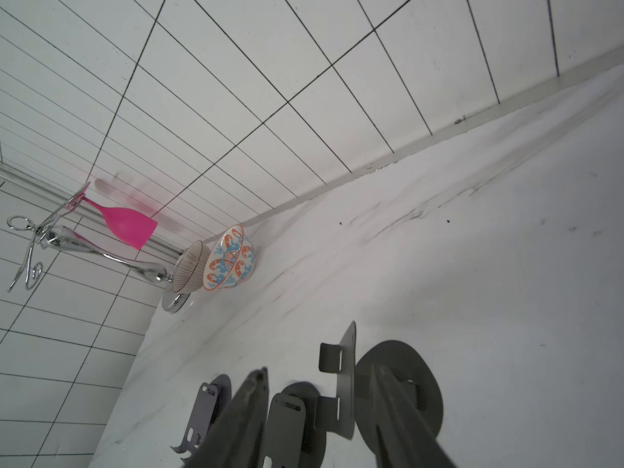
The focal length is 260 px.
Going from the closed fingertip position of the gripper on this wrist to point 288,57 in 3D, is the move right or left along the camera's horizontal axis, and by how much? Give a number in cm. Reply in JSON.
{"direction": "left", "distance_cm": 3.1}

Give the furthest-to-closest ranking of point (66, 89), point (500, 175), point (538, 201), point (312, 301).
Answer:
point (66, 89) → point (312, 301) → point (500, 175) → point (538, 201)

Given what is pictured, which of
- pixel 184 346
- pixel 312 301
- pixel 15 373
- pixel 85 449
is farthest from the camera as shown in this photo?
pixel 85 449

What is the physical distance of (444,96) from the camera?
12.19 inches

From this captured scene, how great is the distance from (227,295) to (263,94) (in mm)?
351

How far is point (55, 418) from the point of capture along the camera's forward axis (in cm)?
65.5

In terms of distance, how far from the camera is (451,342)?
0.719 feet

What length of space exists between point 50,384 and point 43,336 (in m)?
0.111

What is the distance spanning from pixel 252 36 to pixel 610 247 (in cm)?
37.6

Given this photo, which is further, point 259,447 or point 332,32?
point 332,32

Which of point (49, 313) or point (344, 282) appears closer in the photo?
point (344, 282)

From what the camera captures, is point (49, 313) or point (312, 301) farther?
point (49, 313)

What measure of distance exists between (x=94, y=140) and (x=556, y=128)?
709 millimetres

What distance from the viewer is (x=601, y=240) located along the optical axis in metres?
0.183

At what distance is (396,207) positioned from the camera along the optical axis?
32.8cm

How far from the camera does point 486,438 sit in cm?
17.8

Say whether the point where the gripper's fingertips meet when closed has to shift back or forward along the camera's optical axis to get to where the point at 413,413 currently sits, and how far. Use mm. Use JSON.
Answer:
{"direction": "back", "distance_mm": 24}

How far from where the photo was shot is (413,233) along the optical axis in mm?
293

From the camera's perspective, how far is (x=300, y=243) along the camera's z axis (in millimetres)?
434

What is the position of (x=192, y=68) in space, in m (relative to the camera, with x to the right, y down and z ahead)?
(-0.160, -0.207, 0.352)

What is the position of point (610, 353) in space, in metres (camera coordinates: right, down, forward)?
(0.183, 0.068, 0.157)

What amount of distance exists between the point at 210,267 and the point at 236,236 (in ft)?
0.247

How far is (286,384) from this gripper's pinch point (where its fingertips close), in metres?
0.260

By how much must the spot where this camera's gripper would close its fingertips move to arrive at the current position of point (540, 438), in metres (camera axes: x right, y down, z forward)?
(0.142, 0.069, 0.067)

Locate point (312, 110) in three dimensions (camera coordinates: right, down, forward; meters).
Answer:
(0.001, -0.162, 0.370)

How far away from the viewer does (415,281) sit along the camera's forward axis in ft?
0.873

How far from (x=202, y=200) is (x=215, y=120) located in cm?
24.7
